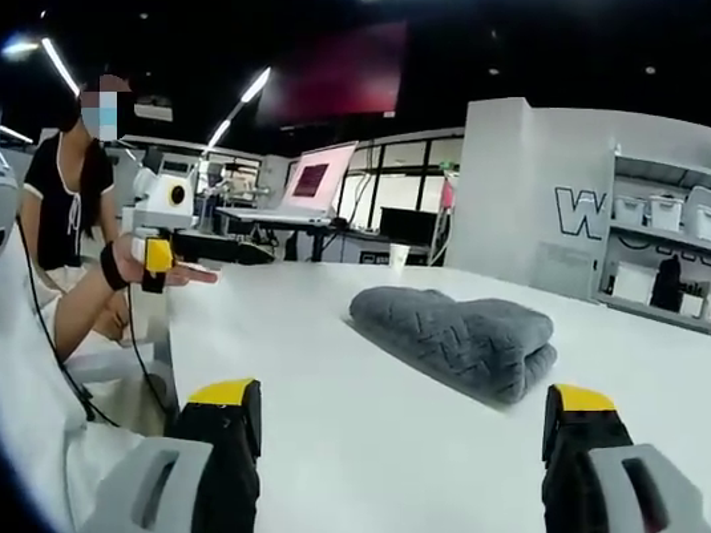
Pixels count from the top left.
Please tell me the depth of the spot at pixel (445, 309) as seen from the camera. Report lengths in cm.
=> 30.6cm.
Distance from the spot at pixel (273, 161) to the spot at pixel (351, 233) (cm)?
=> 405.9cm.
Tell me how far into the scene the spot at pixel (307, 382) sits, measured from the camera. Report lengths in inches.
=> 9.1in.
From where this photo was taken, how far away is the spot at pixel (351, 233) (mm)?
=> 2862mm.
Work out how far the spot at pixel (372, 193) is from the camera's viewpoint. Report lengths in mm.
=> 4858mm.
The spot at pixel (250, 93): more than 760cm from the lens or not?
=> No.
